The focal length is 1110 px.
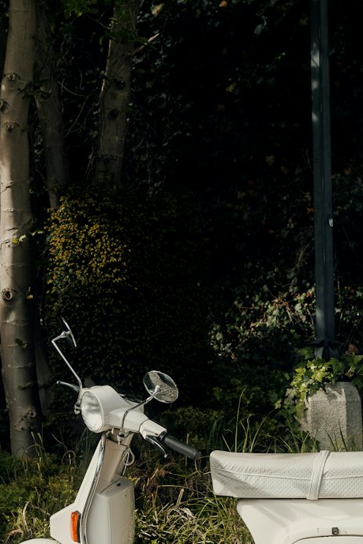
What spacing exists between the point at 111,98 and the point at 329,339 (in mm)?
2577

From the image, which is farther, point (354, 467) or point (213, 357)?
point (213, 357)

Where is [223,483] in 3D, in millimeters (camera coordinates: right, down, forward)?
(161, 793, 4246)

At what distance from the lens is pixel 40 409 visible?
24.8ft

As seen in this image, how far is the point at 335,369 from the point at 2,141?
2627 mm

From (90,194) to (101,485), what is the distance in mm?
3379

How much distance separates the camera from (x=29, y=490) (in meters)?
6.03

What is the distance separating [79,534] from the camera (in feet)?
14.0

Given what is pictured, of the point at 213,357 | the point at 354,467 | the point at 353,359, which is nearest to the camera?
the point at 354,467

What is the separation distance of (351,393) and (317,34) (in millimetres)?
2063

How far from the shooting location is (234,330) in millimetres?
9108

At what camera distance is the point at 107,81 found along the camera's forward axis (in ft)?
25.4

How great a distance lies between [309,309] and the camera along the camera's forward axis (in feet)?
29.2

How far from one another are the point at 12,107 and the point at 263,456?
3.67 metres

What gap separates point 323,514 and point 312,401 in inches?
85.7

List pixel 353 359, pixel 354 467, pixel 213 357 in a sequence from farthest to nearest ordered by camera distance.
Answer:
pixel 213 357
pixel 353 359
pixel 354 467

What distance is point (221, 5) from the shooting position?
939 cm

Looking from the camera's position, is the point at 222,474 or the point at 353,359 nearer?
the point at 222,474

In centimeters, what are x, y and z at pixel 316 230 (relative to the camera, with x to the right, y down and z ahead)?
(74, -23, 613)

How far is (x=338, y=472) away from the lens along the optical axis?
417cm

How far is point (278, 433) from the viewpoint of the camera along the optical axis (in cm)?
706

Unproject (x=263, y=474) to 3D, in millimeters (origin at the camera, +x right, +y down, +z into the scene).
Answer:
(309, 757, 4235)
